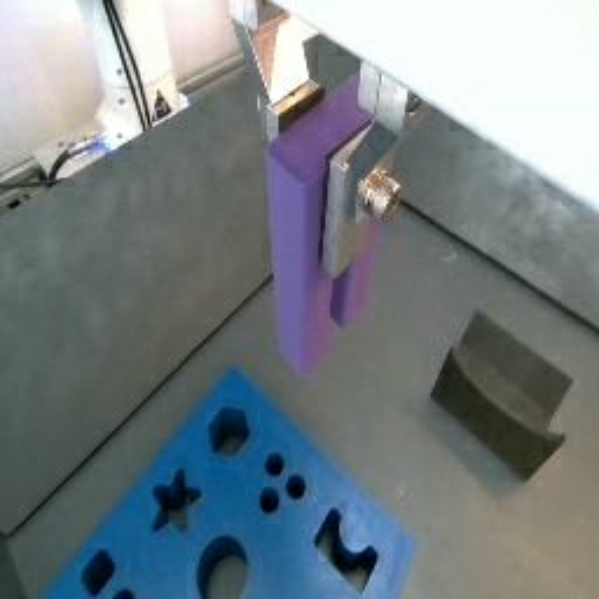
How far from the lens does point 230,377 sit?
16.00 inches

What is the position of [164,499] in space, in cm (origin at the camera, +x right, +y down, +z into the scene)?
(-12.6, 14.6, 35.9)

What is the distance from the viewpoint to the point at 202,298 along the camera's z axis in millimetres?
486

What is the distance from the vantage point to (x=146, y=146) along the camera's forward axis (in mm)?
447

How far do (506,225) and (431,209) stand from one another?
114 mm

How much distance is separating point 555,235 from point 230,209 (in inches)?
18.46

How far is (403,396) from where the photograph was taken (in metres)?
0.453

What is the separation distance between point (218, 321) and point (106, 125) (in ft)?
1.048

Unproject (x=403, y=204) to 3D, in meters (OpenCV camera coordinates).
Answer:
(0.195, -0.129, 0.644)

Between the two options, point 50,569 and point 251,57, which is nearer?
point 251,57

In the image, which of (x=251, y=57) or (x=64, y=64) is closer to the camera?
(x=251, y=57)

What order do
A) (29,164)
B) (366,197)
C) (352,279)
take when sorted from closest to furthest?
(366,197)
(352,279)
(29,164)

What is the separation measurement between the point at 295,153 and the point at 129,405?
385 millimetres

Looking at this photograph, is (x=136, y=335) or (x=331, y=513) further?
(x=136, y=335)

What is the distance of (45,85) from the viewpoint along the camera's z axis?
0.670m

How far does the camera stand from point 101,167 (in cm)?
41.7

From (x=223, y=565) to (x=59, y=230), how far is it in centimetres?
31.3

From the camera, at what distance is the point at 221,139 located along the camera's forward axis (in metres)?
0.503

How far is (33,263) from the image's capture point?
37.7cm

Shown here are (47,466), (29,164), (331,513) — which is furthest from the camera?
(29,164)

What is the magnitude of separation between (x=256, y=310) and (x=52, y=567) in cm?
30.9

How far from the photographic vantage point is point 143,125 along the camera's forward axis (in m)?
0.562

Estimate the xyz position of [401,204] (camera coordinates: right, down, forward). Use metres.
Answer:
(0.192, -0.129, 0.645)
